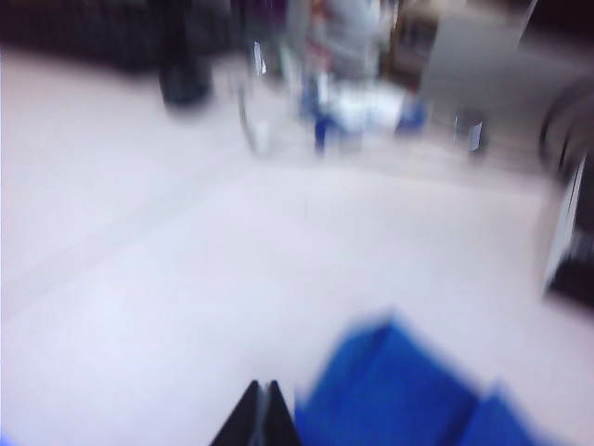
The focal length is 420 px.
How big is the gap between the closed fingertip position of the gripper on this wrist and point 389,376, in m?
0.18

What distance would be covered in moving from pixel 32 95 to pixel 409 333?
0.51 m

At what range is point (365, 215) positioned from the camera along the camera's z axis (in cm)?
41.5

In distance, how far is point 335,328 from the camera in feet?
0.99

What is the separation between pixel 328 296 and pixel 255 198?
0.438ft

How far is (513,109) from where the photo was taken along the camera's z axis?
56.1 centimetres

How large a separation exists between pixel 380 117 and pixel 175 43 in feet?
1.15

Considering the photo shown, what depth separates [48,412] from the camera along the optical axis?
0.757 feet

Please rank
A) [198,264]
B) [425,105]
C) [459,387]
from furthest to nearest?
[425,105] > [198,264] > [459,387]

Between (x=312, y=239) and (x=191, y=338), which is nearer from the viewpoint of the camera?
(x=191, y=338)

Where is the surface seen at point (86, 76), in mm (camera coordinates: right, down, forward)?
(-285, -192, 562)

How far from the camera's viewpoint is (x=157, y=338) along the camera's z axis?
0.28 meters

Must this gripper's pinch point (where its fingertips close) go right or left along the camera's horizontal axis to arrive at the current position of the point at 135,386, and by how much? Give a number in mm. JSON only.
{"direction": "left", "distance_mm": 89}

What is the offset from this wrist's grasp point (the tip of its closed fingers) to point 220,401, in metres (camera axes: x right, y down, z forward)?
(-0.039, 0.069, 0.154)

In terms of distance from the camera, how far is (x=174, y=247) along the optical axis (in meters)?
0.34

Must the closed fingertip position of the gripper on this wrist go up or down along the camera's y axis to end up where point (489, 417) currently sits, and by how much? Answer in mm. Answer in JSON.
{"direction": "down", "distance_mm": 67}

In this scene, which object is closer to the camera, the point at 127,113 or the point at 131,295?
the point at 131,295

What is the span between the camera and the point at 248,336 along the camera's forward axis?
11.32 inches

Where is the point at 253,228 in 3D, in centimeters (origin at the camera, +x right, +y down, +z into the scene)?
(-4.3, 0.6, 37.6)

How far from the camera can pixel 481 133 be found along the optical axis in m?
0.59

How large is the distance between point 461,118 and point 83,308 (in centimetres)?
52.9

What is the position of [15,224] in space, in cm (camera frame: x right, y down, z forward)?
(-22.8, 0.2, 33.7)

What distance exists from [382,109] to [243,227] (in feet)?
0.90

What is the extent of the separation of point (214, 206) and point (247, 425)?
32.3 centimetres

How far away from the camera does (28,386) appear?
0.24 meters

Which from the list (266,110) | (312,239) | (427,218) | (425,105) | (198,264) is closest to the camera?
(198,264)

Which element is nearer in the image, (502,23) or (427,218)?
(427,218)
